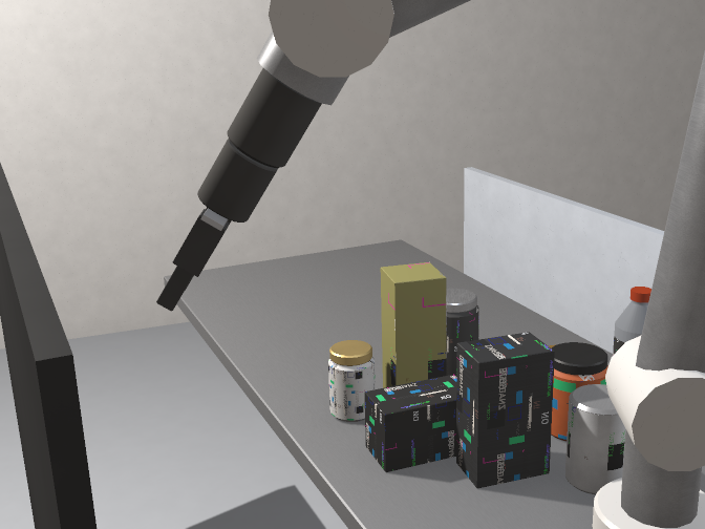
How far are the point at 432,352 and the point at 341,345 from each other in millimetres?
125

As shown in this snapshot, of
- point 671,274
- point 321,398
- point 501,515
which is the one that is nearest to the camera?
point 671,274

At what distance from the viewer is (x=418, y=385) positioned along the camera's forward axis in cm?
112.5

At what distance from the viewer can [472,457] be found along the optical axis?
1.04 m

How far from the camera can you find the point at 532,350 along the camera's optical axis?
1.01 meters

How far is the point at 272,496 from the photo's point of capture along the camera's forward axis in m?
2.23

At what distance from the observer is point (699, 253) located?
0.80 meters

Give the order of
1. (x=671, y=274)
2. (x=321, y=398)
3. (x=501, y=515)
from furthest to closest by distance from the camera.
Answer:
1. (x=321, y=398)
2. (x=501, y=515)
3. (x=671, y=274)

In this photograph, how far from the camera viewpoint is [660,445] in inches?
33.17

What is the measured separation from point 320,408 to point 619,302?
2.221 ft

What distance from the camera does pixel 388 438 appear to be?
1065 millimetres

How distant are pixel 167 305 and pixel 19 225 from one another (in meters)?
0.15

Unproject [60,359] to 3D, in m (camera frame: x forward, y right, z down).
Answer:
(0.505, -0.164, 0.054)

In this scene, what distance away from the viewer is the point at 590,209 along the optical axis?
1.68 m

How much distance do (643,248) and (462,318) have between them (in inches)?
17.90

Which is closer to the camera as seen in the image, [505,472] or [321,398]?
[505,472]

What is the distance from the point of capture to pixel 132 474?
2361mm

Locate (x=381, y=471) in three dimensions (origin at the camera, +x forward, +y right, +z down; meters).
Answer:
(1.081, 0.035, 0.254)

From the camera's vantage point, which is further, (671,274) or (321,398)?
(321,398)

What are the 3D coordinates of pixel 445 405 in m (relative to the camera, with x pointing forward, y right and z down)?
(1.080, 0.114, 0.173)

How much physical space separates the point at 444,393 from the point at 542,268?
80.6cm

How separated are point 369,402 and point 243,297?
0.65 m
